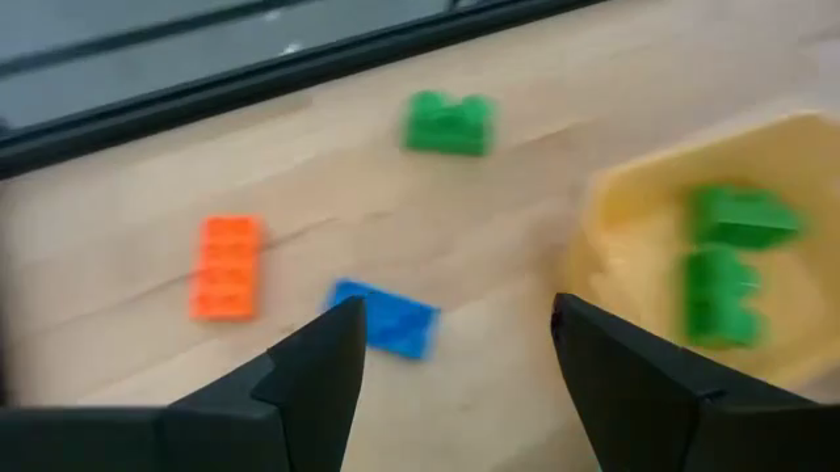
After rotating the frame by 180°, which direction from the orange studded block at (226, 270), right or left, would you look to find the green block at (448, 125)?
left
Should I advise someone starting from the orange studded block at (226, 270) to search to the left in the image for the green block at (448, 125)?
no
